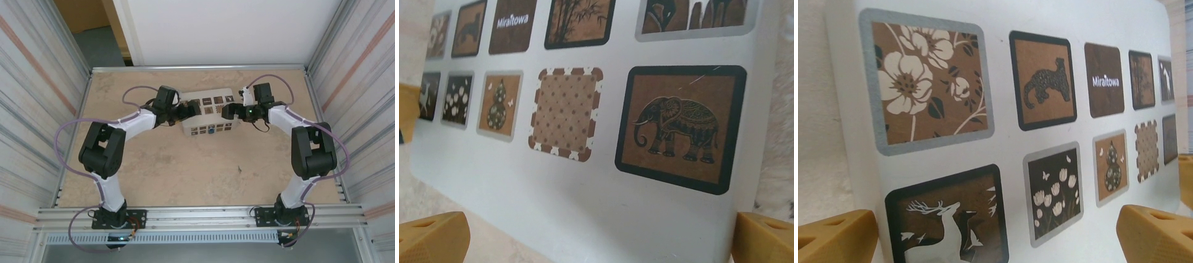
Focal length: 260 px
> Q: lateral offset of the lid located at 585,192 from the end effector's fingertips. Reply in plain English.
Laterally, the lid located at 585,192 lies away from the gripper tips by 0.5 cm left.
> Measured only along the gripper's pointing direction, how far away from the fingertips is the lid located at 585,192? Reply in plain English.
The approach-axis offset between the TCP and the lid located at 585,192 is 1.7 cm.
